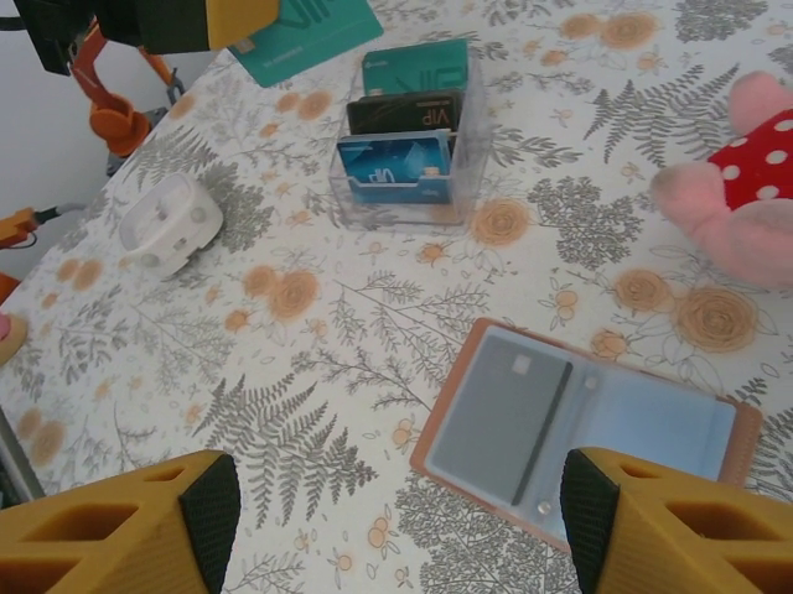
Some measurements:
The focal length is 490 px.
Assuming the fingertips can cover 260 millimetres in a straight line, is the card holder at [504, 423] too far for them to reach? Answer in JSON. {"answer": false}
Does sliding the white round gadget across to the red polka-dot outfit bring it closer to the camera or take it farther from the camera? Answer in JSON. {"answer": "closer"}
Toward the card holder at [504, 423]: must the red polka-dot outfit shift left or right in the frame? Answer in JSON. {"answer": "left"}
In the camera view, which way is the white round gadget from the card holder at [504, 423]: left or right? Answer in JSON. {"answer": "left"}
Down or up in the picture: which way must the card holder at [504, 423] go to end up at the white round gadget? Answer in JSON. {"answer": "up"}
When the red polka-dot outfit is moved to the card holder at [504, 423], is the motion up or down in the image? Answer in JSON. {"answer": "down"}
